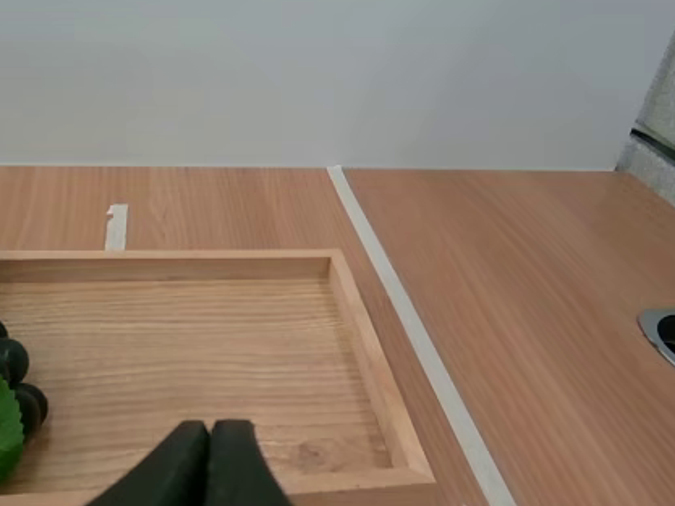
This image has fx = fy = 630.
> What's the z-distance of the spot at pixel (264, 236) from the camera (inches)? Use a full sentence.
The range from the camera to the spot at pixel (264, 236) is 16.2 inches.
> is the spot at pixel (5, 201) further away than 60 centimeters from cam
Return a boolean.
False
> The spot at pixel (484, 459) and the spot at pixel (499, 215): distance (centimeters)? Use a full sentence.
A string stretched from the spot at pixel (484, 459) to the spot at pixel (499, 215) would measure 24.0 centimeters.
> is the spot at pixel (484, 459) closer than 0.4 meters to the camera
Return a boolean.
True
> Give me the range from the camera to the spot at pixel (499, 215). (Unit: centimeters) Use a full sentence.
Looking through the camera, the spot at pixel (499, 215) is about 48.2 centimeters away.
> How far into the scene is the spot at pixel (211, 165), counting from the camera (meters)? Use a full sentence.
The spot at pixel (211, 165) sits 0.488 meters from the camera.
